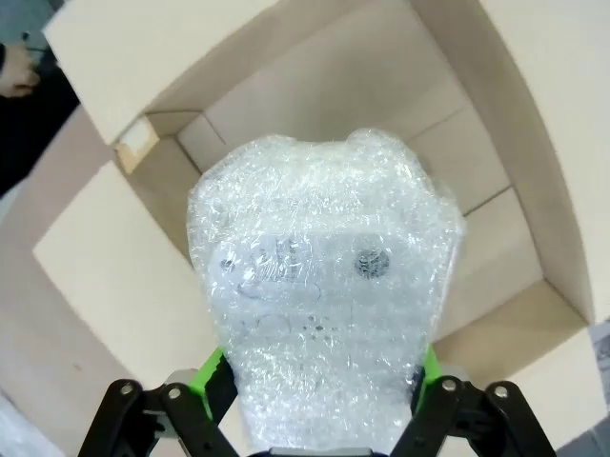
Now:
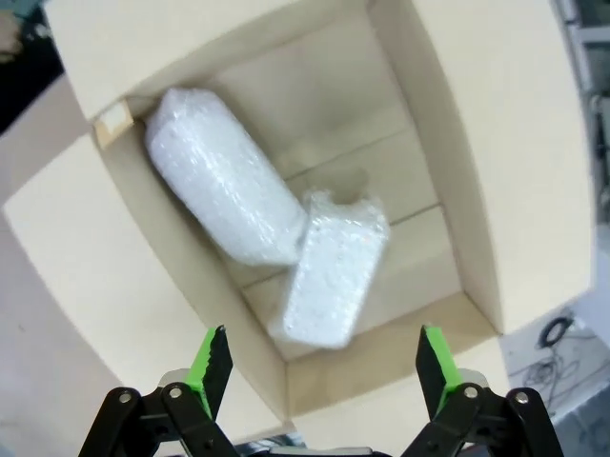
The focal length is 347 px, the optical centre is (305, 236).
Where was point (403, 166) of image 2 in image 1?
[468, 149]
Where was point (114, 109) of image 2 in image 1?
[136, 128]
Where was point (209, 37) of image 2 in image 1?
[228, 30]
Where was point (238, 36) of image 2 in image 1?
[262, 25]
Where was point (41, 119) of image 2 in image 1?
[67, 153]
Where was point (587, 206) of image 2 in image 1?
out of view
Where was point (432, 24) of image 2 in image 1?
out of view
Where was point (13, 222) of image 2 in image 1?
[47, 265]
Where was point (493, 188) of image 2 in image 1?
[574, 160]
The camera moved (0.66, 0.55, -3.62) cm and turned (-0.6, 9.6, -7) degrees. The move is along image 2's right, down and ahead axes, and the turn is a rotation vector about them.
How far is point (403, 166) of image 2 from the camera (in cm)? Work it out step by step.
In image 1: (468, 149)
Lens distortion: too large to triangulate
Depth by eye ≈ 34.2 cm
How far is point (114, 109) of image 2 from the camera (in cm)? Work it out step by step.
In image 1: (136, 128)
Lens distortion: too large to triangulate
Depth by eye ≈ 21.3 cm
